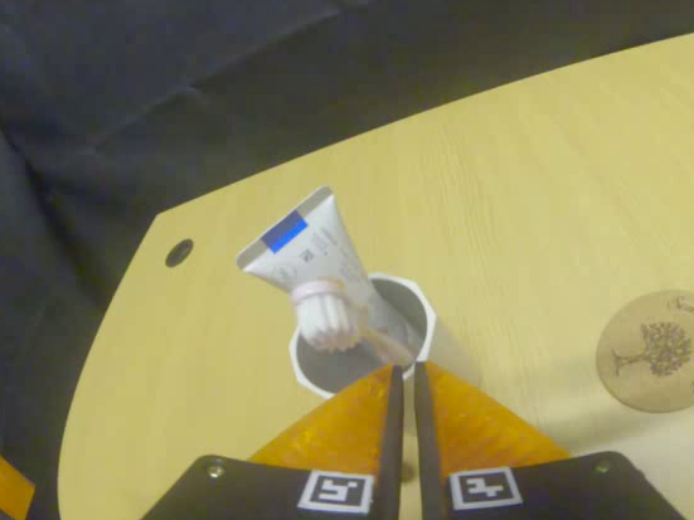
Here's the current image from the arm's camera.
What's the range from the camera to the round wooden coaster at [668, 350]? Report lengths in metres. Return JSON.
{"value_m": 0.186}
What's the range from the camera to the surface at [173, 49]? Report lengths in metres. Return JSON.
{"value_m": 0.468}
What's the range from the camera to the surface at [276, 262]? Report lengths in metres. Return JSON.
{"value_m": 0.153}
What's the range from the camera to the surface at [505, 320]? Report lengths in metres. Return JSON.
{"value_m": 0.270}
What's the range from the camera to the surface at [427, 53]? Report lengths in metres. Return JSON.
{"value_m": 0.445}
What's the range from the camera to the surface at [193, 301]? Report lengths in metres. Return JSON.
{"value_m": 0.463}
